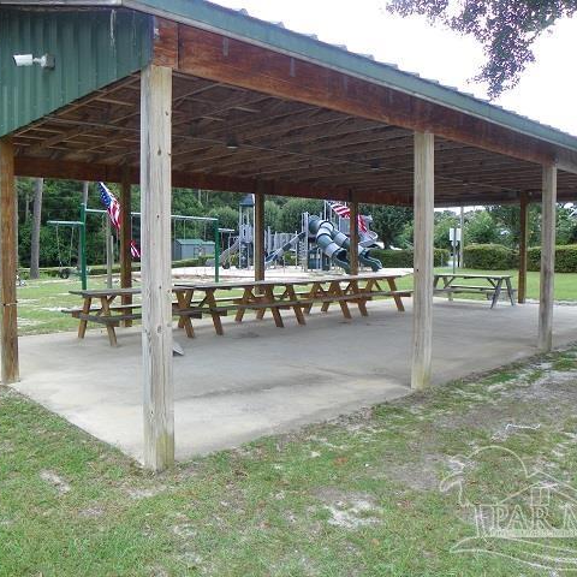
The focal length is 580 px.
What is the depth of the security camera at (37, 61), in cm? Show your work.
Edges: (13, 59), (54, 61)
Physical size ~ 31.9 cm
Size in the image = sqrt((54 - 13)**2 + (61 - 59)**2) = 41 px
Distance from the camera = focal length * physical size / size in the image = 580 * 31.9 / 41 = 451.3 cm
